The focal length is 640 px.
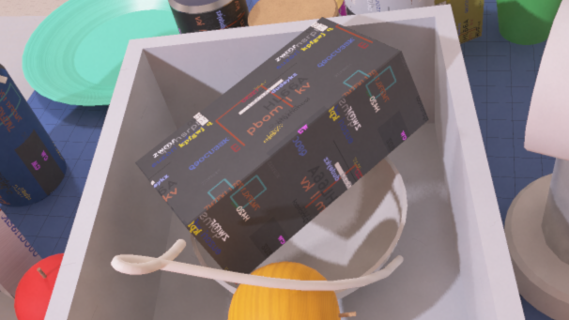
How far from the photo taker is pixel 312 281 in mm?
358

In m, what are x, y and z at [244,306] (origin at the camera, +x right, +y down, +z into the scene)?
(-0.022, 0.082, 0.359)

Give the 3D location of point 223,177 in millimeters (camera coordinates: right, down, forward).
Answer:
(-36, 11, 389)

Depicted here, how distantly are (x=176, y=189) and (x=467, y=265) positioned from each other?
19.8 cm

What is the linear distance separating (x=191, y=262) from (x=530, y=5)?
1.258 ft

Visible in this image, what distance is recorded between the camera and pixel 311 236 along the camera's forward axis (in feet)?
1.674

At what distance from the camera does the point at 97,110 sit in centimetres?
67.1

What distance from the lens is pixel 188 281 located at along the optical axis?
0.508m

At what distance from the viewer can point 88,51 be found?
736 millimetres

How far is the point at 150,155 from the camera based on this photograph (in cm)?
44.3

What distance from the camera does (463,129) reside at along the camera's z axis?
1.335ft

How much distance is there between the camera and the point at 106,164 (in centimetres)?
44.1

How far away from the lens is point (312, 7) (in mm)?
561

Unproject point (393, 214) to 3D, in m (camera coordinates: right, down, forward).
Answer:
(0.081, 0.041, 0.473)
